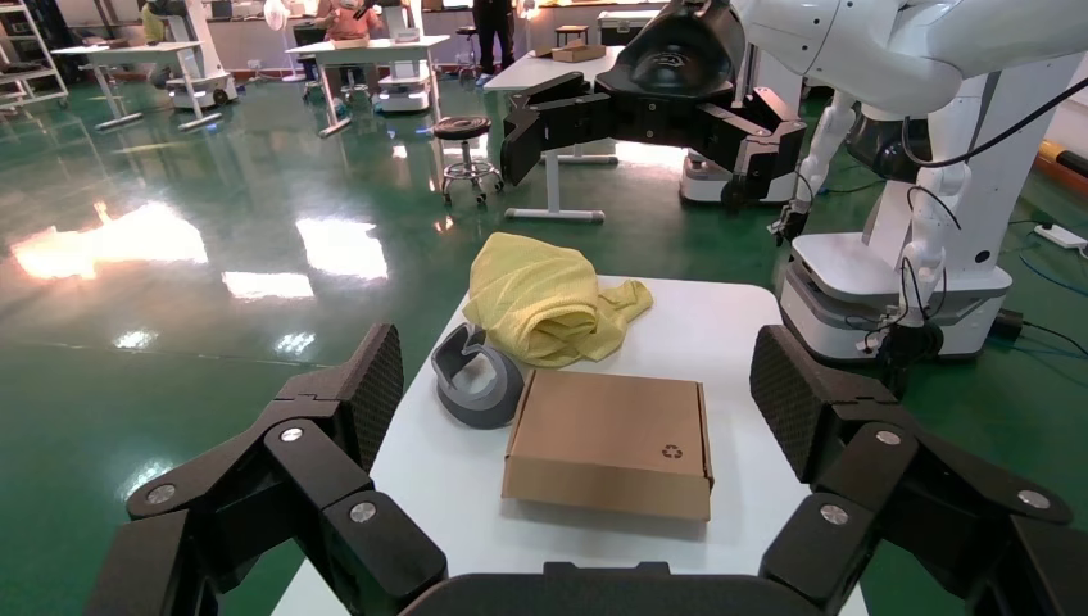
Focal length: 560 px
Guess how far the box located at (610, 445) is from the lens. Approximately 0.661m
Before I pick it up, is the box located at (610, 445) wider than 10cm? Yes
